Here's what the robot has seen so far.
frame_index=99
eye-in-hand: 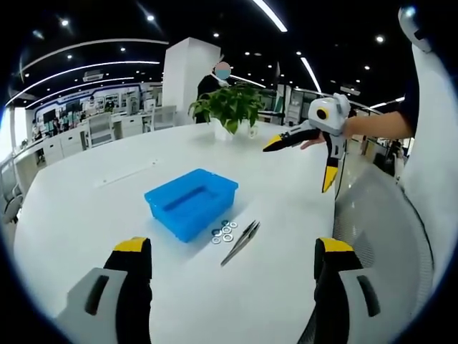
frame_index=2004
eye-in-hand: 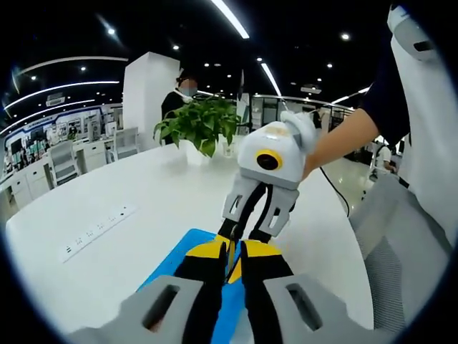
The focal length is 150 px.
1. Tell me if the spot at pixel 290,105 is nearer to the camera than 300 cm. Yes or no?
no
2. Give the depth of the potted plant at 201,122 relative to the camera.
Around 57.5 cm.
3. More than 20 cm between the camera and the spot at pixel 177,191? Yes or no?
yes
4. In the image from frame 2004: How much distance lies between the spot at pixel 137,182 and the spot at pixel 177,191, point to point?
They're about 20.4 cm apart.
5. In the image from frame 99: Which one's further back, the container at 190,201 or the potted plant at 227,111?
It's the potted plant.
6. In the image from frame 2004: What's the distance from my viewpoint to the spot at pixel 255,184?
Somewhere near 18.7 cm.
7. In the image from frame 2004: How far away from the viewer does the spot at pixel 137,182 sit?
Its depth is about 51.2 cm.
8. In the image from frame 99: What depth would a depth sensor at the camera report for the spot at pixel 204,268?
That's 19.5 cm.
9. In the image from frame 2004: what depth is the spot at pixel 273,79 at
The spot at pixel 273,79 sits about 435.9 cm away.
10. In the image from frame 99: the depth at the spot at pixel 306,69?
The spot at pixel 306,69 sits about 368.6 cm away.
